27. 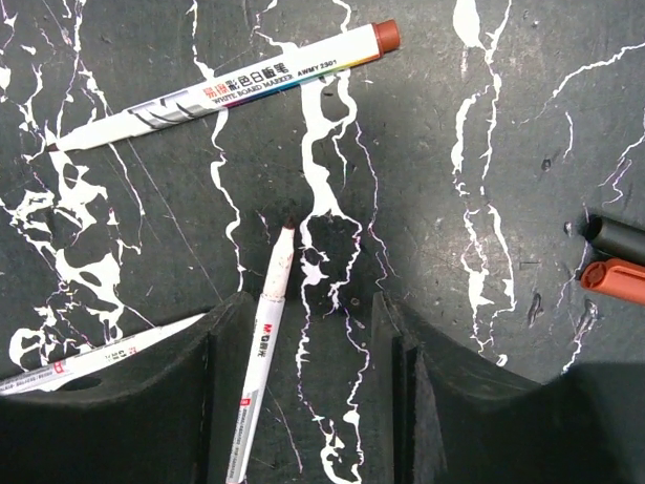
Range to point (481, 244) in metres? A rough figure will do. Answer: Around 0.17 meters.
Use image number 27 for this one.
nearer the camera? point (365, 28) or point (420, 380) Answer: Point (420, 380) is in front.
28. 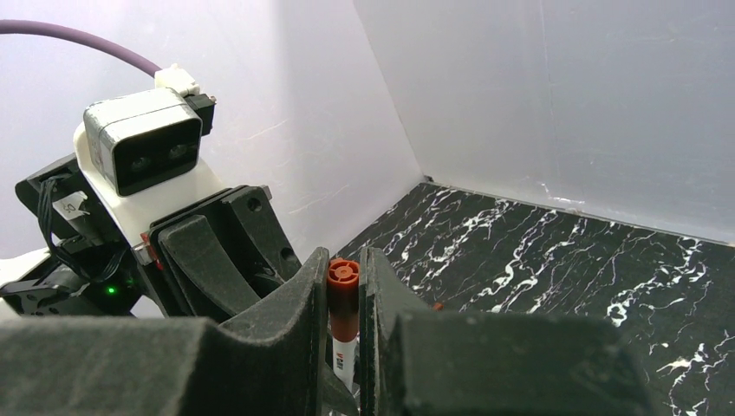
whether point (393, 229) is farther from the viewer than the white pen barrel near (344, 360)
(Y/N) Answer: Y
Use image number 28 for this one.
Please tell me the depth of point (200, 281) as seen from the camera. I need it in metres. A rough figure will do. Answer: It's about 0.17 meters away.
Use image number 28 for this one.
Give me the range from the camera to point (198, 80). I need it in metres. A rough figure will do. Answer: I'd say 0.70 meters.
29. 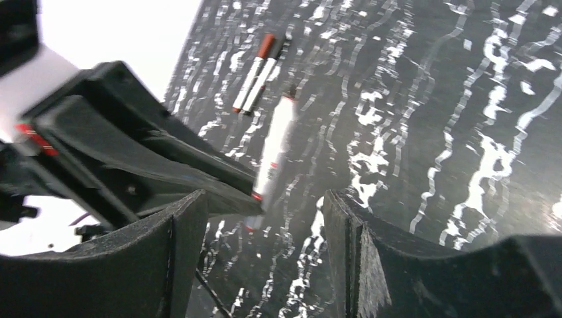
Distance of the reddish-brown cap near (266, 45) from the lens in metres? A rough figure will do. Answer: Around 0.48 meters.
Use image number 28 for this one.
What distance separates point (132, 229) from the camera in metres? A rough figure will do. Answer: 0.18 meters, roughly.
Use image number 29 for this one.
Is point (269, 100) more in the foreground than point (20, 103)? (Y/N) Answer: N
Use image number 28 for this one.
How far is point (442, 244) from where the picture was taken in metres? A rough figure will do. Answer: The camera is 0.77 meters from point (442, 244).
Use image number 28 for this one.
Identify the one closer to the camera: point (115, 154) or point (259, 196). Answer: Point (115, 154) is nearer.
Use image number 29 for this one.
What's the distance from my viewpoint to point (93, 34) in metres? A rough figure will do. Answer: Around 0.62 meters.
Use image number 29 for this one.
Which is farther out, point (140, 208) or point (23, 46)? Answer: Point (140, 208), it's more distant.
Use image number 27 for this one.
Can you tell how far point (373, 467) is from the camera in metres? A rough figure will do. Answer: 0.21 meters.
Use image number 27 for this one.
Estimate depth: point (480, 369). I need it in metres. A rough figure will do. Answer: Depth: 0.08 meters.
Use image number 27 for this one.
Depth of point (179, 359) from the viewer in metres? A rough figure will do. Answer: Roughly 0.09 meters from the viewpoint.
